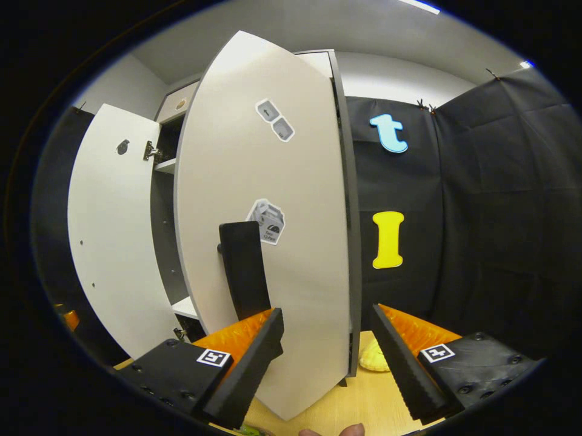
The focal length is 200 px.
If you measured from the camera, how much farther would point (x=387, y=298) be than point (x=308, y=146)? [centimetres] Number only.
56.0
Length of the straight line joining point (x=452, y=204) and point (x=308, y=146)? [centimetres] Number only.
91.1
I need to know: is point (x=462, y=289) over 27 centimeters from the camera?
Yes
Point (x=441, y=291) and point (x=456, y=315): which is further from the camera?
point (x=441, y=291)
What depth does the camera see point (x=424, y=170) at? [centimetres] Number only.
81.8
